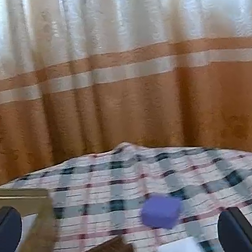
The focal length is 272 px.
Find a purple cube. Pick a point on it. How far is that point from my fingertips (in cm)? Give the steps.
Where the fingertips would meet: pixel (120, 209), depth ≈ 12.9 cm
Purple cube: pixel (161, 211), depth ≈ 28.8 cm
Ahead = object depth - fingertip depth = 28.8 - 12.9 = 15.9 cm
Right of the fingertips ≈ 4.6 cm
Down from the fingertips ≈ 4.8 cm
Straight-line distance = sqrt(ahead^2 + right^2 + down^2) = sqrt(15.9^2 + 4.6^2 + 4.8^2) = 17.2 cm
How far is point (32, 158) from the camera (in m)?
0.695
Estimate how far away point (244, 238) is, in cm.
8.3
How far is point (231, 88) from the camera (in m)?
0.681
